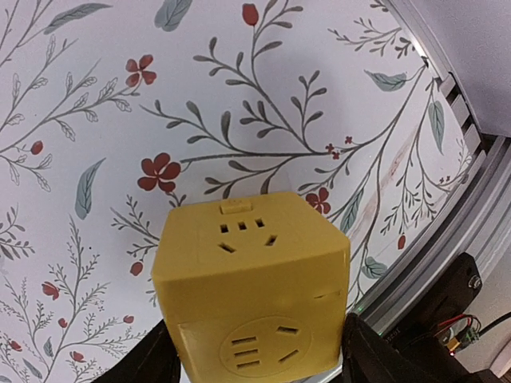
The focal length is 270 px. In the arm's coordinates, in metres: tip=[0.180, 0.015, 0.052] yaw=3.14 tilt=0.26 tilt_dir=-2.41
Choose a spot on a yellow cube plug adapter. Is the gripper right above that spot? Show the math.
Yellow cube plug adapter: at (251, 291)
Where the gripper would land: (259, 330)
Error right in the image ≈ -0.004 m
Error up in the image ≈ 0.029 m
Image right, in the arm's axes = (cos(yaw), sin(yaw)) = (cos(3.14), sin(3.14)) = (-1.000, 0.002)
Image up, in the arm's axes = (-sin(yaw), cos(yaw)) = (-0.002, -1.000)
Move = error right × image right + error up × image up = -0.004 × (-1.000, 0.002) + 0.029 × (-0.002, -1.000) = (0.004, -0.029) m
Target = tip + move = (0.180, 0.015) + (0.004, -0.029) = (0.184, -0.014) m
Distance to move = √(0.004² + (-0.029)²) = 0.029 m
Lined up (within 0.02 m)? 0.029 ≥ 0.02, so no
